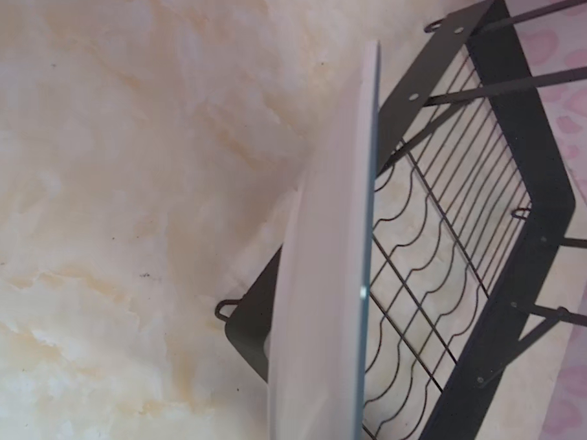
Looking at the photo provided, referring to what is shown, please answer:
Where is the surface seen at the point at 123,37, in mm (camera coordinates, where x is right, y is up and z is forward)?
(-119, 118, 291)

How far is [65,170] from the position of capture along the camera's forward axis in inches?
10.56

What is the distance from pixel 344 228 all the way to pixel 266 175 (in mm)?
297

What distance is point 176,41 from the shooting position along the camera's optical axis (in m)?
0.316

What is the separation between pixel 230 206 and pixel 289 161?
0.232 ft

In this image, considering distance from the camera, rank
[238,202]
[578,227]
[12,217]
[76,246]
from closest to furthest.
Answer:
[12,217] < [76,246] < [238,202] < [578,227]

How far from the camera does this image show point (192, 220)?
0.328 metres

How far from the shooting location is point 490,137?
22.80 inches

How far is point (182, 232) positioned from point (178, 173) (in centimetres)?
4.2

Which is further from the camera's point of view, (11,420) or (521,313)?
(521,313)

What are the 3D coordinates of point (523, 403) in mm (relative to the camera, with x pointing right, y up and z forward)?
(327, -250, 673)

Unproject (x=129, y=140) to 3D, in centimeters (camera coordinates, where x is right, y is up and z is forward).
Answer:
(-11.7, 5.3, 29.5)

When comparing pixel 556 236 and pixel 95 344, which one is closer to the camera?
pixel 95 344

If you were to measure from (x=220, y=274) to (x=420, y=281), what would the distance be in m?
0.254

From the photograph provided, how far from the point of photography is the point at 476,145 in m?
0.567

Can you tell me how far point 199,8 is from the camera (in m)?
0.327

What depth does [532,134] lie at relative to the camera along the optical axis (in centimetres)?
54.9

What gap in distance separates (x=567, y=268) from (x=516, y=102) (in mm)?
347

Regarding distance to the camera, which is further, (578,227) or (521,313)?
(578,227)

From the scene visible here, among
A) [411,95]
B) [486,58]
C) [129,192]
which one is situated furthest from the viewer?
[486,58]

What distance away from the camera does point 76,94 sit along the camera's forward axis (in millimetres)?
272

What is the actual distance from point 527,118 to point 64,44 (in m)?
0.493

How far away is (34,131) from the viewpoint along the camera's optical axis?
25.6cm
